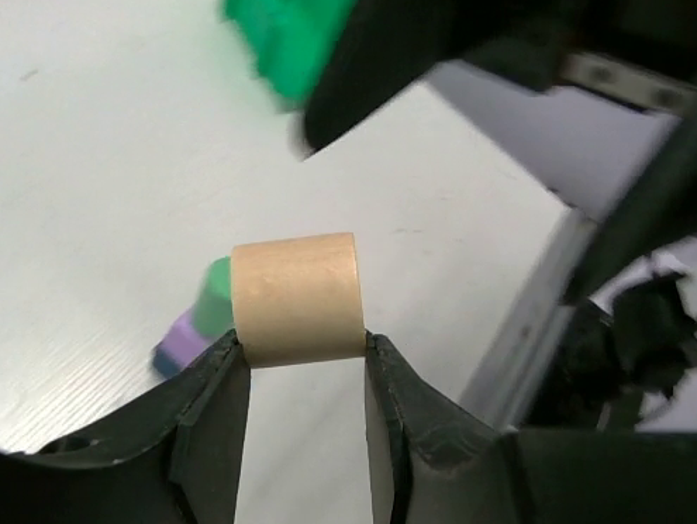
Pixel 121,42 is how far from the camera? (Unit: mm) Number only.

550

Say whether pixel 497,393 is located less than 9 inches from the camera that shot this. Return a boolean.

False

